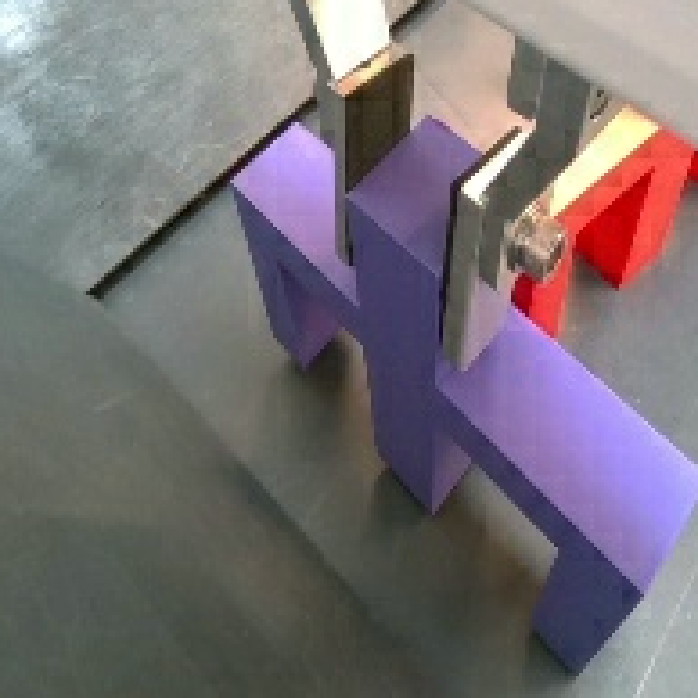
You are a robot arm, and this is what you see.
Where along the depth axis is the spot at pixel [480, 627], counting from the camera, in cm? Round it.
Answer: Estimated at 19 centimeters.
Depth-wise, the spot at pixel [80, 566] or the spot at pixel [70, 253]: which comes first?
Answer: The spot at pixel [80, 566] is nearer the lens.
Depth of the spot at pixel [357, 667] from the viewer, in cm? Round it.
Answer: Its depth is about 16 centimeters.
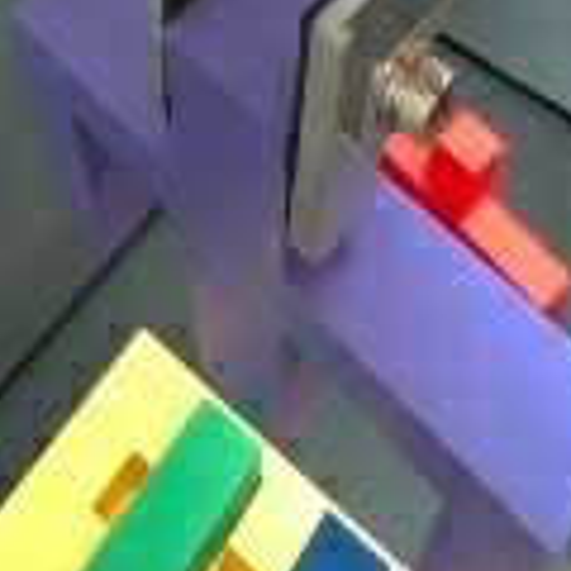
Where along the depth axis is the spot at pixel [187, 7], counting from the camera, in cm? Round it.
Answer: Estimated at 15 centimeters.
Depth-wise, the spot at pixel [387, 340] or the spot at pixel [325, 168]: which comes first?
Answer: The spot at pixel [325, 168] is nearer the lens.
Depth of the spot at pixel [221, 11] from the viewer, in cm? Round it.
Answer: Its depth is about 15 centimeters.
